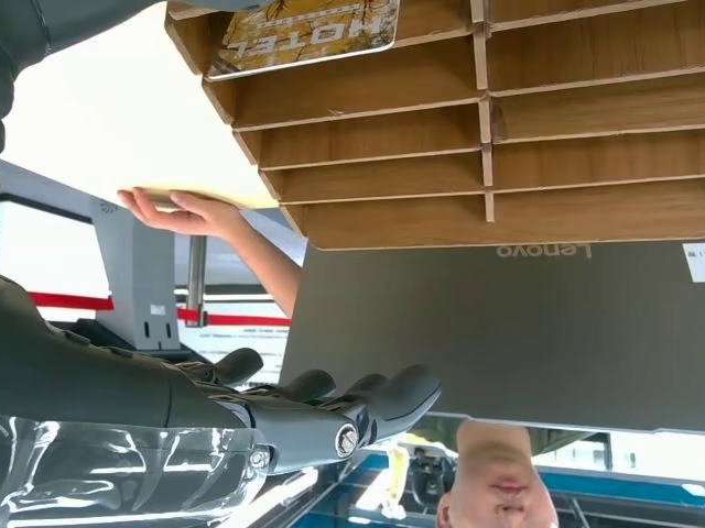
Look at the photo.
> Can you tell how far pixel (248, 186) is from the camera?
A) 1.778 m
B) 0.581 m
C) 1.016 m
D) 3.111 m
B
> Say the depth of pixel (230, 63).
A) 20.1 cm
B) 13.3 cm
B
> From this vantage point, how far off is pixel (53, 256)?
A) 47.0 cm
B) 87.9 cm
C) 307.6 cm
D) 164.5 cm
C
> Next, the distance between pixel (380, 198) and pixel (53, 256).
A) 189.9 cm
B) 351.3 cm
B
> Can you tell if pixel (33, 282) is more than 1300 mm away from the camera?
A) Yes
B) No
A
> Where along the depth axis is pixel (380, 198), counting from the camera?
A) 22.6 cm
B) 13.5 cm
A
